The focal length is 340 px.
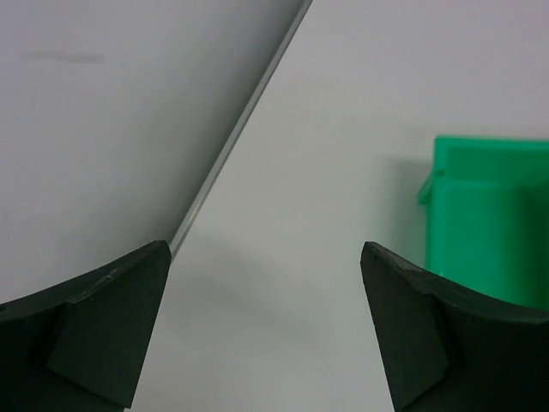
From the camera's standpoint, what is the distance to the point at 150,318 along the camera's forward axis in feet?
0.423

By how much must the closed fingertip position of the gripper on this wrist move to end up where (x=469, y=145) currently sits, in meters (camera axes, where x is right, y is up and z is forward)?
(0.164, 0.070, 0.123)

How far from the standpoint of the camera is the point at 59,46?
283mm

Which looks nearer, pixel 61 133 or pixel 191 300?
pixel 61 133

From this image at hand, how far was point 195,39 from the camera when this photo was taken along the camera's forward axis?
0.416 meters

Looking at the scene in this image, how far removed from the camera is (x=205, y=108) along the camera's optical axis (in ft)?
1.595

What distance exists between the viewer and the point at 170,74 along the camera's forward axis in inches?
15.86

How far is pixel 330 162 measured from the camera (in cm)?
37.9

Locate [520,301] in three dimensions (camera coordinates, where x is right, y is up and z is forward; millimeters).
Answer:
(218, -82, 297)

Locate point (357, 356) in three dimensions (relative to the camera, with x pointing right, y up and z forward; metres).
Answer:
(0.076, -0.138, 0.315)

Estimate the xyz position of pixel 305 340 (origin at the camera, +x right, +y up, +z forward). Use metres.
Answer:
(0.029, -0.128, 0.329)

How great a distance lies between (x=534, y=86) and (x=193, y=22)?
0.392 metres

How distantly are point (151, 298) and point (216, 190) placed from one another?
0.905 ft

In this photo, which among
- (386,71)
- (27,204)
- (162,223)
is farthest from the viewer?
(162,223)

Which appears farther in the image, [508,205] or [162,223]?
[162,223]

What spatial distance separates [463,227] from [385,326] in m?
0.254

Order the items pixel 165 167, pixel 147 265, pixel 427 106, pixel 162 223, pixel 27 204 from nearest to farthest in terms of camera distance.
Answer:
1. pixel 147 265
2. pixel 27 204
3. pixel 427 106
4. pixel 165 167
5. pixel 162 223

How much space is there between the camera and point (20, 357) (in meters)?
0.064

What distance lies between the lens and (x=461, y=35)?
0.392m

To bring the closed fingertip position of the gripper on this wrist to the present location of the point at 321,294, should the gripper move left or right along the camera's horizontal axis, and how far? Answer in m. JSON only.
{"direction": "right", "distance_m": 0.051}

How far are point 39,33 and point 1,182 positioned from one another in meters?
0.128

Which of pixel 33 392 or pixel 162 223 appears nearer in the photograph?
pixel 33 392

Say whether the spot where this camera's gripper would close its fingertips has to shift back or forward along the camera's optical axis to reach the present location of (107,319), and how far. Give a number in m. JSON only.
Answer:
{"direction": "back", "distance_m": 0.053}

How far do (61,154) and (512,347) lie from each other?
0.373 metres

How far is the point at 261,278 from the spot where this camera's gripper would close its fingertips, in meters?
0.215

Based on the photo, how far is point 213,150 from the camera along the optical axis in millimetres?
545
